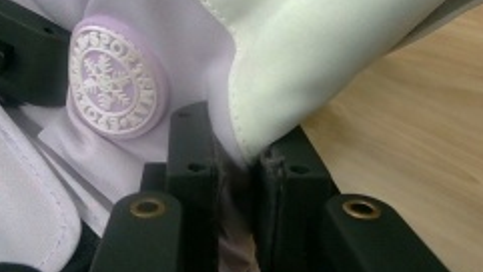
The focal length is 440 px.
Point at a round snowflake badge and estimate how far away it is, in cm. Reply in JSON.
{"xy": [117, 87], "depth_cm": 10.0}
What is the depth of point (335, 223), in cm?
6.9
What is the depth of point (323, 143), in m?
0.31
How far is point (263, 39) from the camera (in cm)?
8.4
